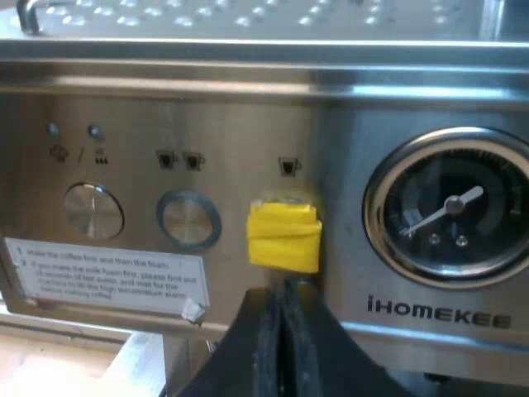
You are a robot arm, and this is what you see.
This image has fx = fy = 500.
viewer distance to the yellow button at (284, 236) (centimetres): 13.8
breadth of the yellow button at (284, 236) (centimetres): 2.1
